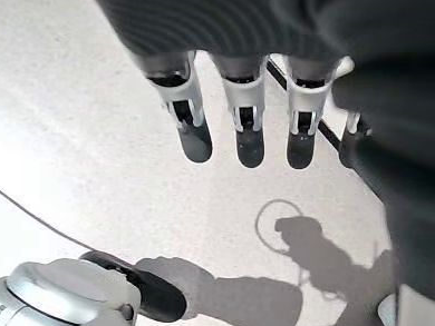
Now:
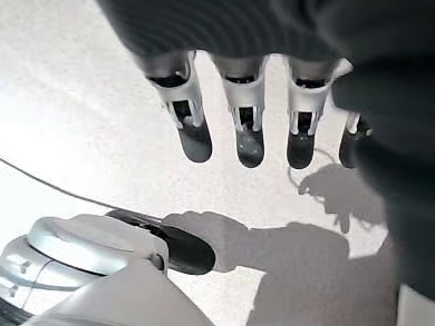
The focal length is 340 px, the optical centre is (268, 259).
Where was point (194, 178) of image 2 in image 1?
[177, 227]
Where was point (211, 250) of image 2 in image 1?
[183, 298]
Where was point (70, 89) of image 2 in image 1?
[72, 135]
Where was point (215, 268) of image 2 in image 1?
[185, 317]
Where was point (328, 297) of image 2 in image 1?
out of view
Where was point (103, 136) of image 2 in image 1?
[95, 180]
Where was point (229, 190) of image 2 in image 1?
[209, 242]
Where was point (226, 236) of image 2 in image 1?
[200, 285]
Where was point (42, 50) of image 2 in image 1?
[52, 98]
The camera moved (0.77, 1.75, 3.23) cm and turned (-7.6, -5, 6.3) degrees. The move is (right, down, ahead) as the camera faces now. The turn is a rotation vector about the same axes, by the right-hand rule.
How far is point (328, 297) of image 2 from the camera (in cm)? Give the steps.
Same point in image 1: out of view, so can't triangulate
Estimated depth ≈ 77.0 cm
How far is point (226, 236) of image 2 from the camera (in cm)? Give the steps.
Same point in image 1: (200, 285)
Lens distortion: small
Without the rotation = (200, 285) rotated by (7.6, 5, -6.3) degrees = (231, 245)
Disparity in y = 245 − 236 = 9 px, too small to triangulate
Estimated depth ≈ 68.5 cm
